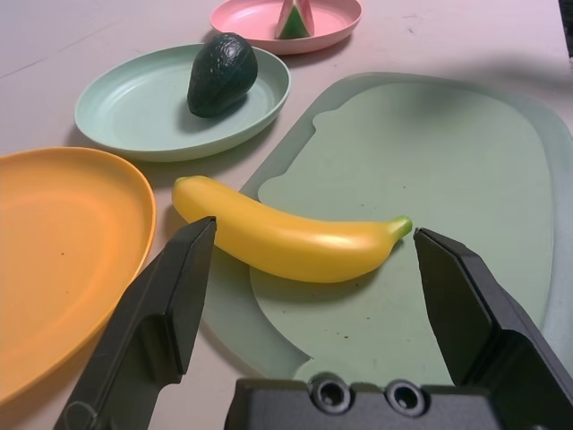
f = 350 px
Would the red watermelon wedge need a longer hook than the banana to pull it in to the camera?
yes
If a printer prints this photo starting from its bottom edge, which of the red watermelon wedge or the banana gets printed first?
the banana
